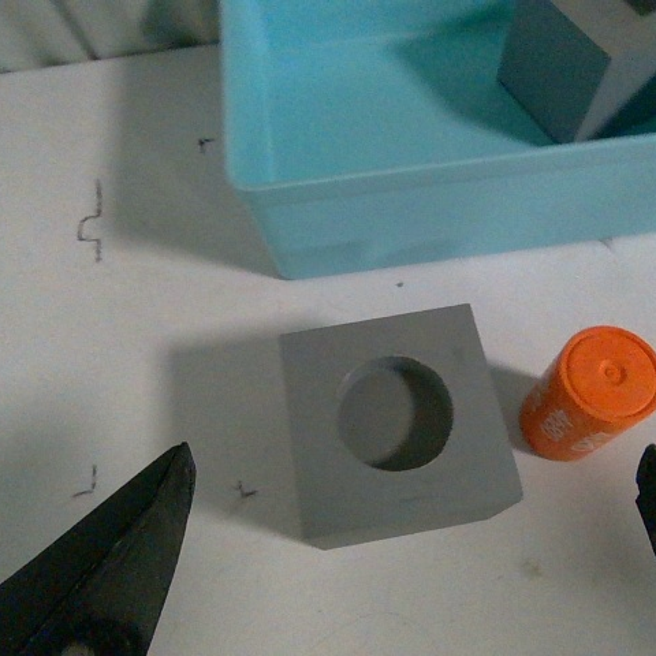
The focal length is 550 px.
Q: True or false: from the camera, it is false that the round-recess cube at (472, 451) is right of the cylinder at (593, 392)?
A: true
Q: Dragging the mouse pointer from the cylinder at (593, 392) to the round-recess cube at (472, 451) in this image, which way would it move, left or right?
A: left
